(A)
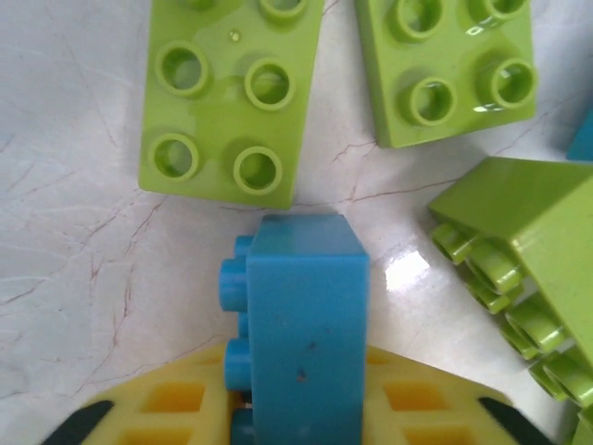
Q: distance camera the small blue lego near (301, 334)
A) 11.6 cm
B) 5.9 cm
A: B) 5.9 cm
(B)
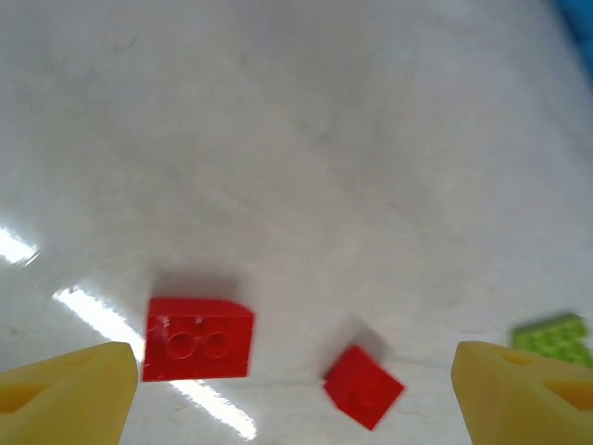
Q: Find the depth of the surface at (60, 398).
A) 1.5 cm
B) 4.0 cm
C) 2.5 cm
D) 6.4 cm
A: D) 6.4 cm
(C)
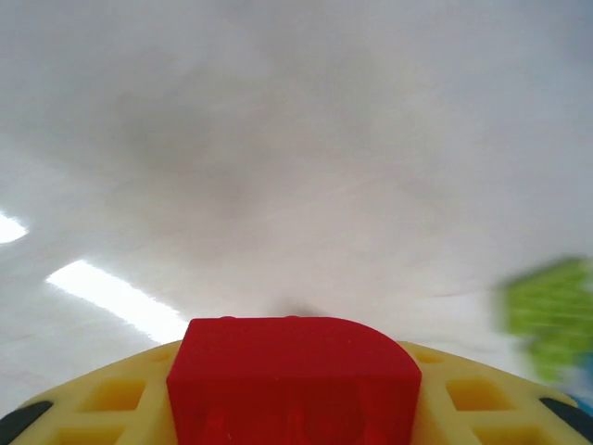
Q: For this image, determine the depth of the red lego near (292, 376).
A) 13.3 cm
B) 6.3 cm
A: B) 6.3 cm
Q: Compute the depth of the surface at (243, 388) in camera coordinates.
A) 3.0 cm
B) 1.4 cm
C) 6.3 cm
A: C) 6.3 cm
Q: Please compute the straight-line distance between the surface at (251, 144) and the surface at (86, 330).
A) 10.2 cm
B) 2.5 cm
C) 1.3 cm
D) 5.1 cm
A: A) 10.2 cm
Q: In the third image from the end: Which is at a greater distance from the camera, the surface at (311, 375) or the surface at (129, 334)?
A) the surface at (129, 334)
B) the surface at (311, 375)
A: A) the surface at (129, 334)
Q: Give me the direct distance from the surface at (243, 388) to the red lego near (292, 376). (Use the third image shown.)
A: 0.9 cm
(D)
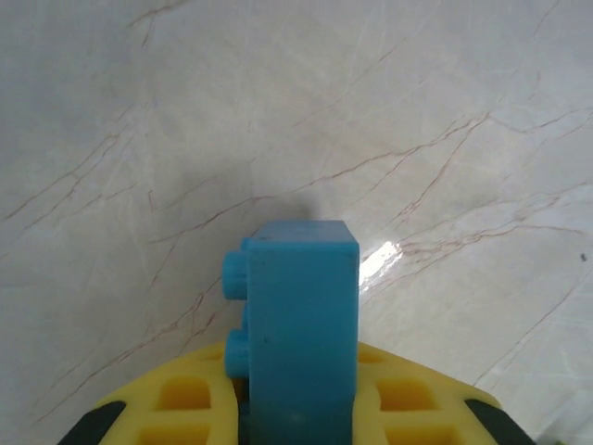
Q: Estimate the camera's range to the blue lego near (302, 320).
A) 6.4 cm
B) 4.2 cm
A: A) 6.4 cm
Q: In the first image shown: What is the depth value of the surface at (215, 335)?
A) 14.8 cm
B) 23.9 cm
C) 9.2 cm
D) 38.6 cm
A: C) 9.2 cm
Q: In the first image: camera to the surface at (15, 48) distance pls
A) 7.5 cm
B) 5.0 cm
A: A) 7.5 cm
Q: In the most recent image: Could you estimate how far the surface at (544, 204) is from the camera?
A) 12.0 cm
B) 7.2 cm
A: A) 12.0 cm
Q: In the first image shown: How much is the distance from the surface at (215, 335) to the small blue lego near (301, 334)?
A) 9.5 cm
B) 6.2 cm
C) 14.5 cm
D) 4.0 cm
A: D) 4.0 cm
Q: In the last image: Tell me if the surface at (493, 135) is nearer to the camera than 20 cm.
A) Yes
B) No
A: A) Yes
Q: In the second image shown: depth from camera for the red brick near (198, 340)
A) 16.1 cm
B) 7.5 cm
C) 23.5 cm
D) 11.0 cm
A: A) 16.1 cm
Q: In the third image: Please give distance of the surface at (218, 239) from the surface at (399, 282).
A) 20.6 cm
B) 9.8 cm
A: B) 9.8 cm
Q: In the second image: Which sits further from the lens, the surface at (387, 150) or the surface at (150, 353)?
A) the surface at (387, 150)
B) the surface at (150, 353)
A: A) the surface at (387, 150)
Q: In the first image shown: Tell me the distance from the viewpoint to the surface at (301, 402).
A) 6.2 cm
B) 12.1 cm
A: A) 6.2 cm
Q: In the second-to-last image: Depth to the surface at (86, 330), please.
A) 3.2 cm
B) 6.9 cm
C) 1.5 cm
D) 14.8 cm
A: D) 14.8 cm
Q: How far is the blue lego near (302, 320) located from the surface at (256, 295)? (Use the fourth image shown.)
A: 0.9 cm
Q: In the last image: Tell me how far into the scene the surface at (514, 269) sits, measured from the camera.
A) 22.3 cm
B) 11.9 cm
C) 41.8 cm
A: B) 11.9 cm
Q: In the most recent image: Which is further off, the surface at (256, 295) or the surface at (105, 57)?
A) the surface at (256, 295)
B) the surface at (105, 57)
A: B) the surface at (105, 57)
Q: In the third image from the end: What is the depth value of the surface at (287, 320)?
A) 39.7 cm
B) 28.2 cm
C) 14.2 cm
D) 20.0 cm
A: D) 20.0 cm
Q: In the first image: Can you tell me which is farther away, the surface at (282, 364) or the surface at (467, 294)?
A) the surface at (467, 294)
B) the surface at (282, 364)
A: A) the surface at (467, 294)
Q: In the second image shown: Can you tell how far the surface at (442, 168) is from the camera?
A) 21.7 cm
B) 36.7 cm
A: A) 21.7 cm
